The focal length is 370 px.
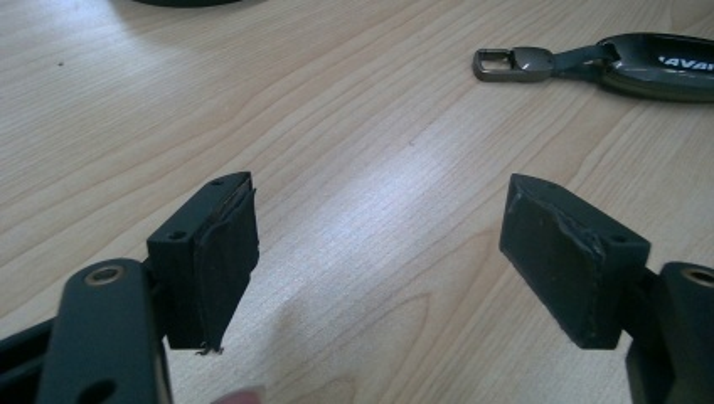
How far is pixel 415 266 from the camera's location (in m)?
0.141

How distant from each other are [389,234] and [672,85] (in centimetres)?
17.0

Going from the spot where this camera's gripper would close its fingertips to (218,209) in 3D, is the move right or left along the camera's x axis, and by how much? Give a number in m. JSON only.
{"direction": "left", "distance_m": 0.037}

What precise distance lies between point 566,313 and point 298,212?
0.102 meters

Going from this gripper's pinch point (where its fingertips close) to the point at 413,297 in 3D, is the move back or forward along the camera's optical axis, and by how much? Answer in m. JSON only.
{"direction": "forward", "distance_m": 0.027}

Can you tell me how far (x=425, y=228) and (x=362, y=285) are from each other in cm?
3.5

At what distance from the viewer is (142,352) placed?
0.053m

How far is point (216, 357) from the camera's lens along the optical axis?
4.75 inches

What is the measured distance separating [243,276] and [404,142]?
10.6cm

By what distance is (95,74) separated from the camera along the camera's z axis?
18.8 centimetres

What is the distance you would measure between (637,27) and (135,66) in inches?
12.01

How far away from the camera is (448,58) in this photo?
0.209 m

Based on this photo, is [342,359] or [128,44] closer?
[342,359]

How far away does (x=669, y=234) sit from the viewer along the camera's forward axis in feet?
0.504

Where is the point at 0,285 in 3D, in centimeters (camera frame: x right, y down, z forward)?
(-12.7, 3.0, 13.0)

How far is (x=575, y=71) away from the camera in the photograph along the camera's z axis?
0.197m

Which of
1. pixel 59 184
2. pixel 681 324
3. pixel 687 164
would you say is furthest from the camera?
pixel 687 164

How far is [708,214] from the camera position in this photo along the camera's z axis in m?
0.160

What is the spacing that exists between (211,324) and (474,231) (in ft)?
0.355

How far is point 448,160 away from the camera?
0.169 m

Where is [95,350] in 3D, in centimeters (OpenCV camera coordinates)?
(-3.8, 2.2, 5.3)

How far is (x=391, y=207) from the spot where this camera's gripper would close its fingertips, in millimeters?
48

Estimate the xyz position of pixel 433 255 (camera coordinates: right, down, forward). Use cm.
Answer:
(3.0, 2.1, 14.4)

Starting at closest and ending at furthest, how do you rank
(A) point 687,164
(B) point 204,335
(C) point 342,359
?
(B) point 204,335 → (C) point 342,359 → (A) point 687,164

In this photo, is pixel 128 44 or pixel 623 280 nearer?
pixel 623 280

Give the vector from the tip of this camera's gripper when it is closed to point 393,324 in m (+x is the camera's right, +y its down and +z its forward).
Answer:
(0.008, 0.048, 0.021)

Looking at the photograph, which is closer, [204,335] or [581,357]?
[204,335]
